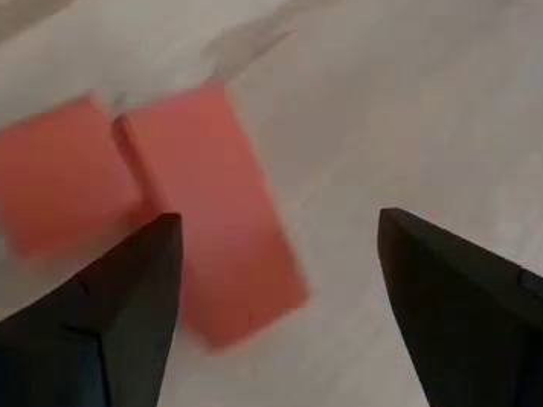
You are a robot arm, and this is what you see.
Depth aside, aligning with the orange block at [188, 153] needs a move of 2.0 cm to the left and 1.2 cm up.
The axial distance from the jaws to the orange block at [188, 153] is 1.6 cm.
